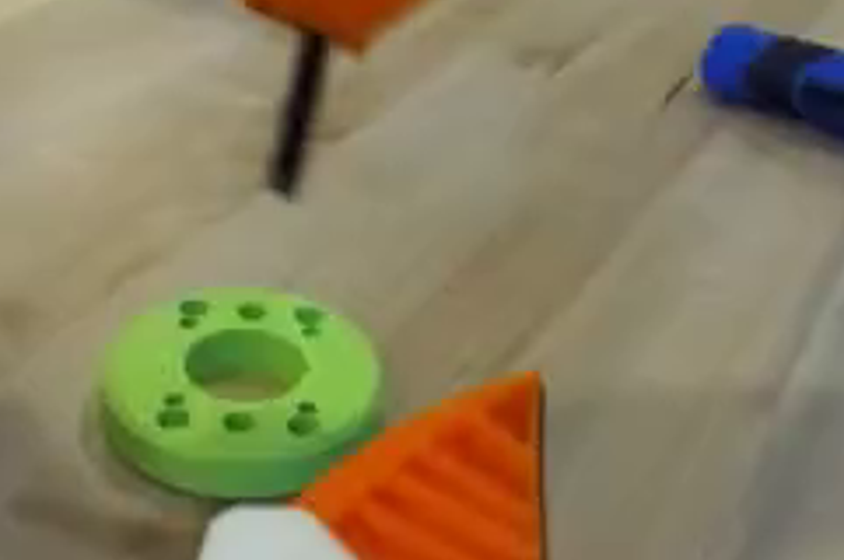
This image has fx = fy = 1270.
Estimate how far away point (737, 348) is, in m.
0.493
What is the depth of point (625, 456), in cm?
43.1
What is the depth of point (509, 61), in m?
0.667
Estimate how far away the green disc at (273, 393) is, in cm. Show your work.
Physical size ≈ 8.5 cm
Edges: (99, 393), (379, 393)
Size in the image = 379 - 99 = 280 px
Distance = focal length · physical size / size in the image = 1270 · 8.5 / 280 = 38.6 cm
